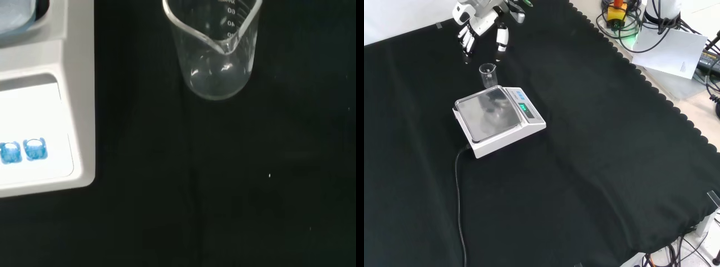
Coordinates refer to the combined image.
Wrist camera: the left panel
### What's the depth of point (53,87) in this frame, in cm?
20.0 cm

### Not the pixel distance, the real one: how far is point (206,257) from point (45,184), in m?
0.107 m

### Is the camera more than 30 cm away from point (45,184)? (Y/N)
N

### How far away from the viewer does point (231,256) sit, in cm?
20.2 cm

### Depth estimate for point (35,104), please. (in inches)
8.0 in

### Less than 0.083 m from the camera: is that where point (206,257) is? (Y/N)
N

